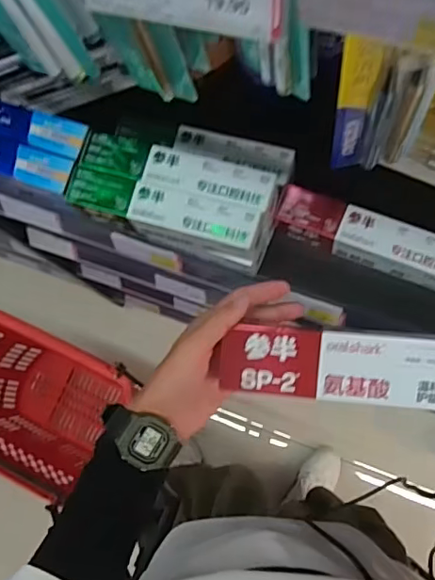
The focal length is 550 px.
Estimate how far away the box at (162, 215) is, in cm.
63.4
